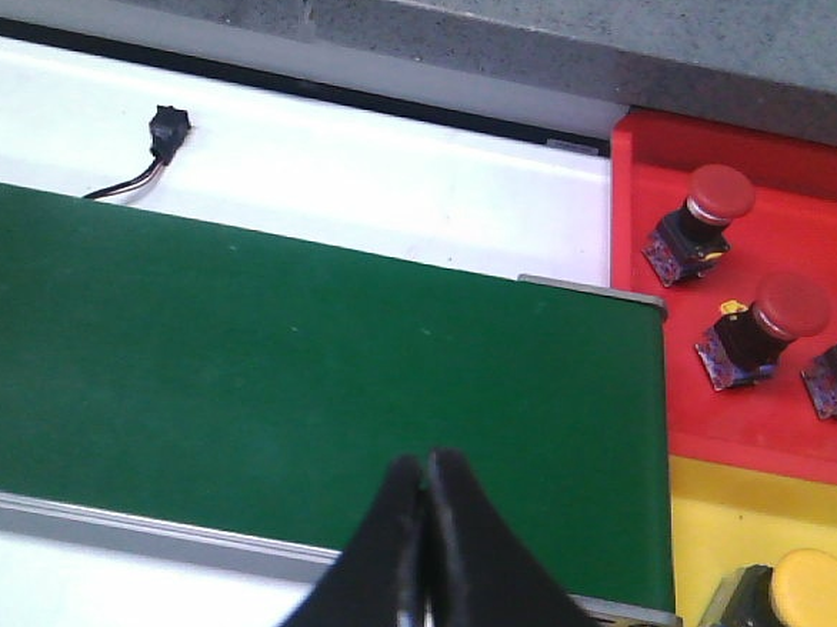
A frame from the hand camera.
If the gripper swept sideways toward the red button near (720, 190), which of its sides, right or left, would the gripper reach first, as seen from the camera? Left
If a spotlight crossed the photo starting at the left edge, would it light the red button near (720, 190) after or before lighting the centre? After
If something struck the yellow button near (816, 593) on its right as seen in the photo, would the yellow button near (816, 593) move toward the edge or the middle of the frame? The middle
